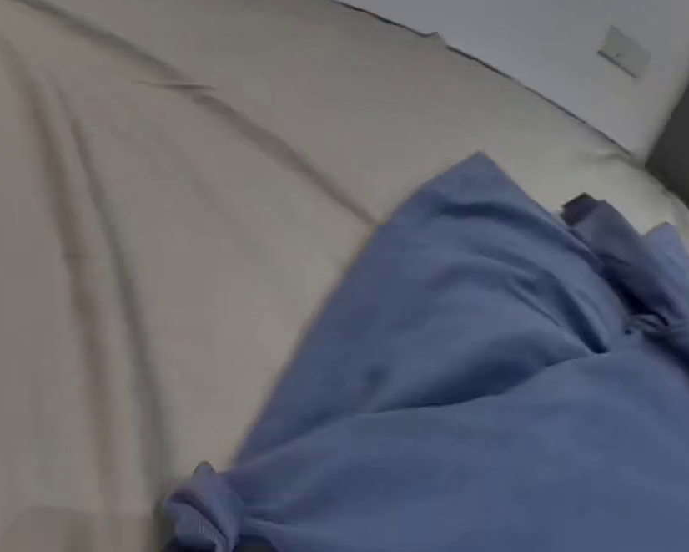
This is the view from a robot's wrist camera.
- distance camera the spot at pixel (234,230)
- About 21.9cm from the camera.
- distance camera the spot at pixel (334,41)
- About 67.5cm from the camera.
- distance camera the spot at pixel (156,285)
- About 17.3cm from the camera.
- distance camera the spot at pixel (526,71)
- About 126.6cm from the camera.
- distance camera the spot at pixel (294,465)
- About 13.2cm from the camera.
